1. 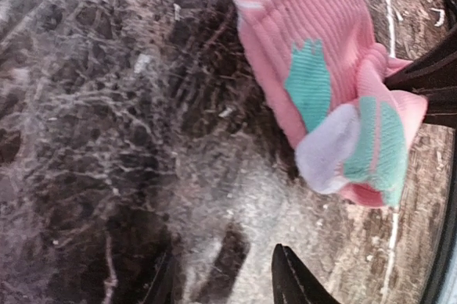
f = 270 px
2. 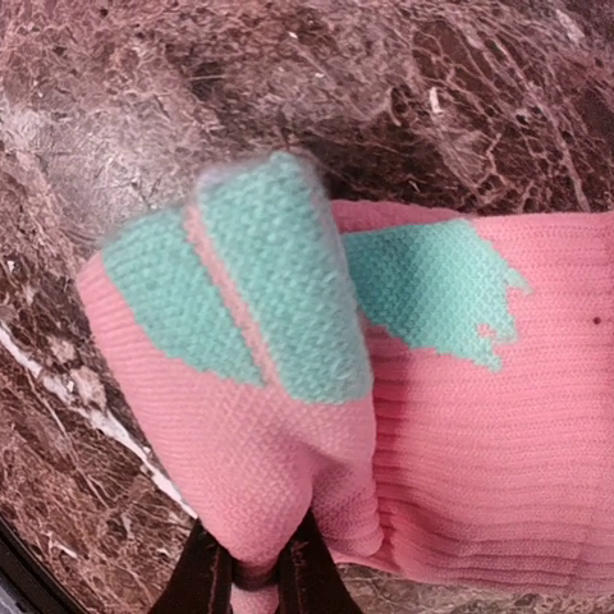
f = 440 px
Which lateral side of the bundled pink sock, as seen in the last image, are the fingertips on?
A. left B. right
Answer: A.
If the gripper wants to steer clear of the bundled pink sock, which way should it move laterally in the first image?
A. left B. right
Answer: A.
